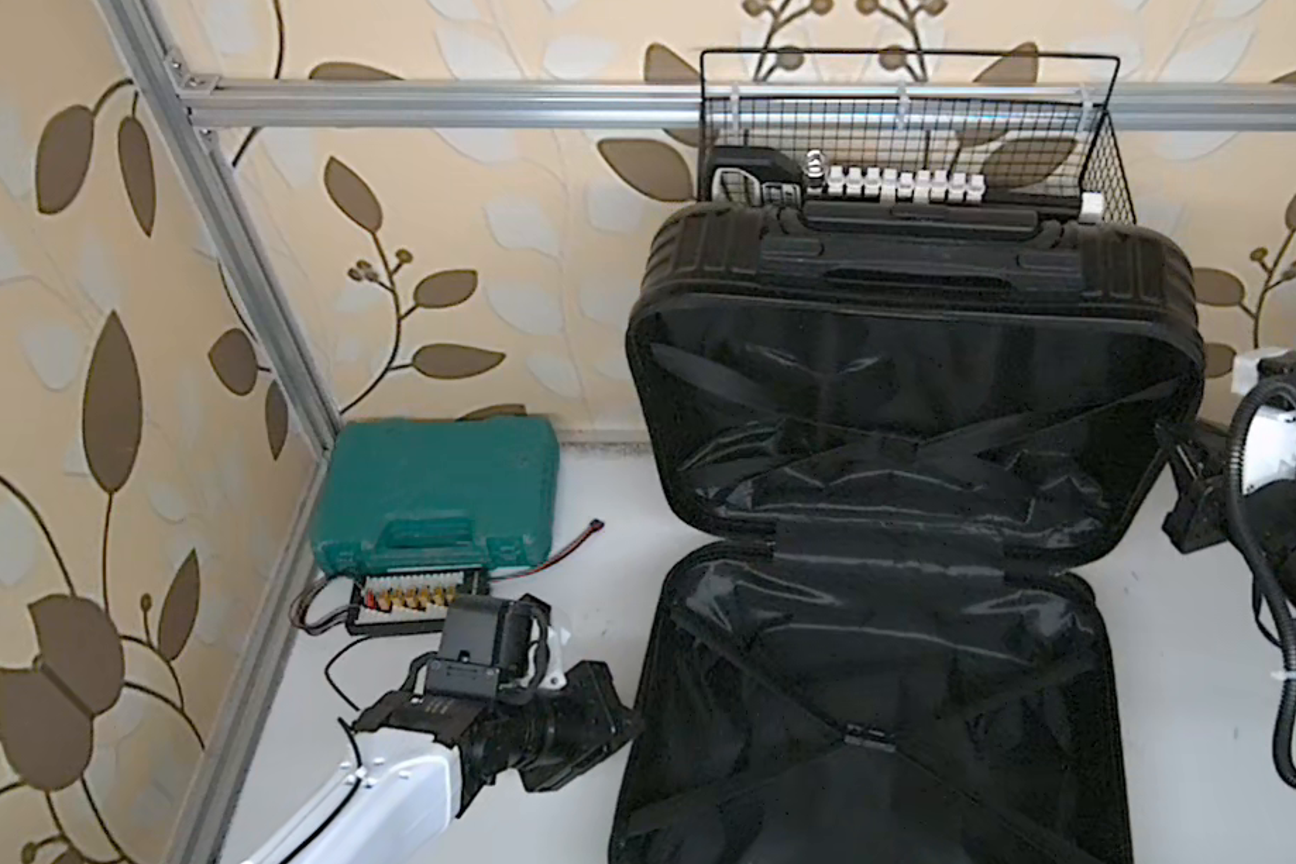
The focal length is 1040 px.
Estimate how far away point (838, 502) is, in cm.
103.4
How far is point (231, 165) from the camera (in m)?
1.009
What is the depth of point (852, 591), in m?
1.021
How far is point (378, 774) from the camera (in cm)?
57.4
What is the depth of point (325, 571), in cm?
109.8
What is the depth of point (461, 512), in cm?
110.3
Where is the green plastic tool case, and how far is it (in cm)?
(396, 495), 113.3 cm
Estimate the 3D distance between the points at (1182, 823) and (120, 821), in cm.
92.8
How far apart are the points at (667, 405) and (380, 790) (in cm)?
39.1
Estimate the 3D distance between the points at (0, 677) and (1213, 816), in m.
0.997
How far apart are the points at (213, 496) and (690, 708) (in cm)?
53.3
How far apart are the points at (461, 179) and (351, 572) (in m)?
0.417
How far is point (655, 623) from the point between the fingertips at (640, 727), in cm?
10.8
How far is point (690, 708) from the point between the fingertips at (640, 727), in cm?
12.1
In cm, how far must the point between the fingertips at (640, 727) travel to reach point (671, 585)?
16.1
